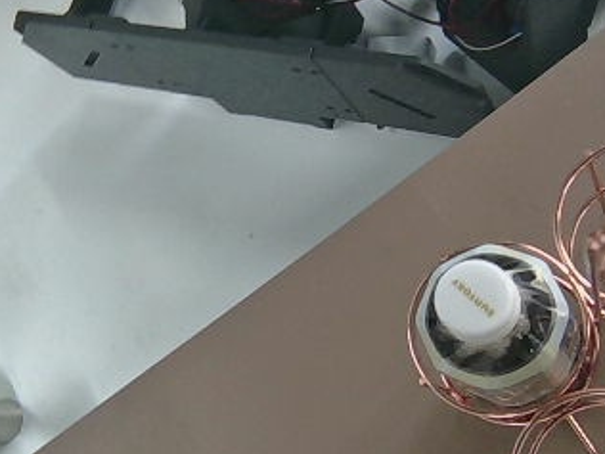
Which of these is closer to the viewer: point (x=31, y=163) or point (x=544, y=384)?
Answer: point (x=544, y=384)
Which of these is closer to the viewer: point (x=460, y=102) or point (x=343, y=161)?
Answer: point (x=460, y=102)
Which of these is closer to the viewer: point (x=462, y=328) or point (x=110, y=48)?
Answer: point (x=462, y=328)
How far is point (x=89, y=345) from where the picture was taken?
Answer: 76.4 cm
